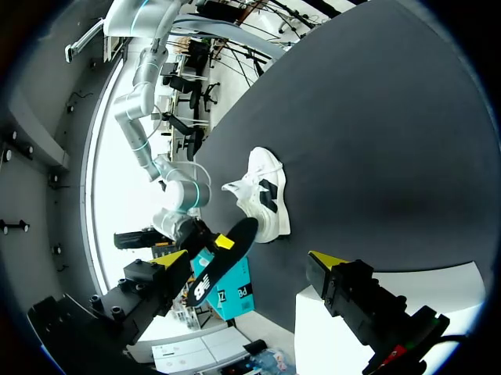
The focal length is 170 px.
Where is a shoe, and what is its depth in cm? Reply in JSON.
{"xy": [260, 189], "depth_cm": 45.2}
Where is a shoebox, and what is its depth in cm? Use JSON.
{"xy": [232, 298], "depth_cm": 58.8}
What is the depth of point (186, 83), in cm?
249.3
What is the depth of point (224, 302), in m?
0.565
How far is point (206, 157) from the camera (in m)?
1.034
